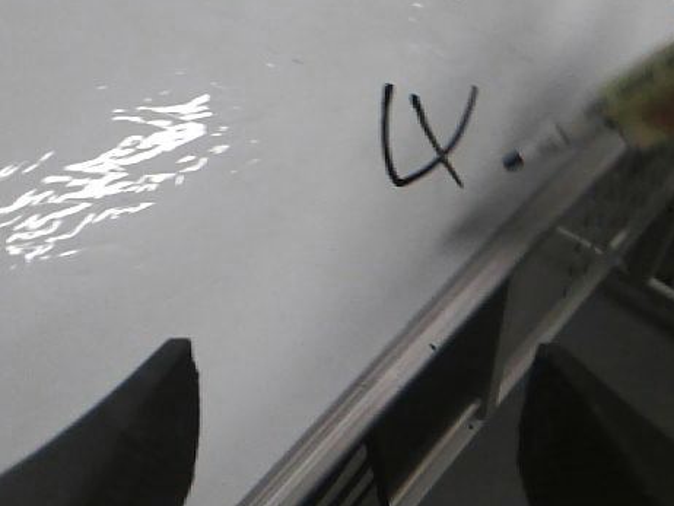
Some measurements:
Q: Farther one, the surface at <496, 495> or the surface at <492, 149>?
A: The surface at <496, 495>
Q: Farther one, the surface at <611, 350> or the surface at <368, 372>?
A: The surface at <611, 350>
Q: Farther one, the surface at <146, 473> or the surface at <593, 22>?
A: The surface at <593, 22>
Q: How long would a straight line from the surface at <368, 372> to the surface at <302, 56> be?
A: 0.131 m
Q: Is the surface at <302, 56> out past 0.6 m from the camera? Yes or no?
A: No
